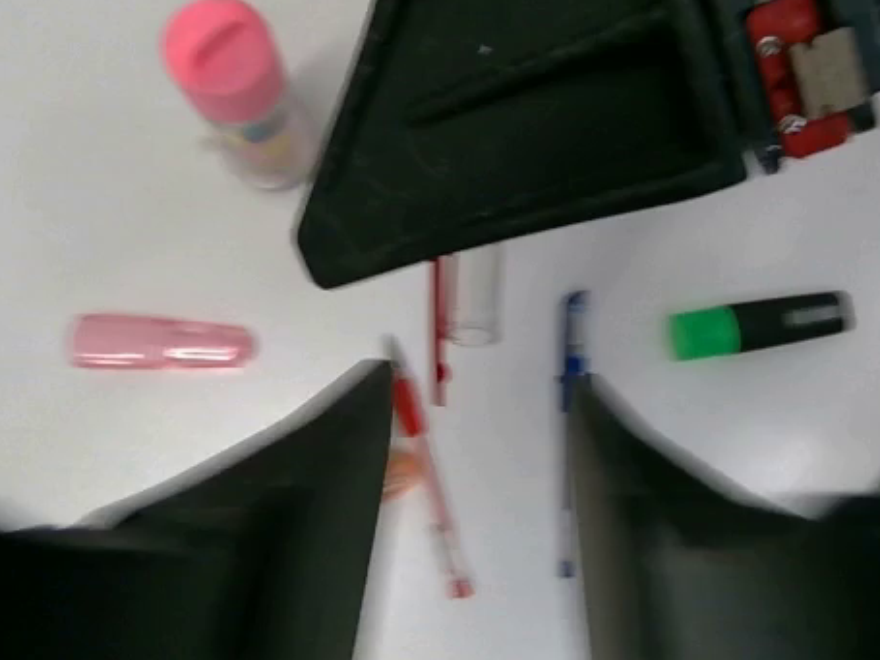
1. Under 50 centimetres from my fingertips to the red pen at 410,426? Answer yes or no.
yes
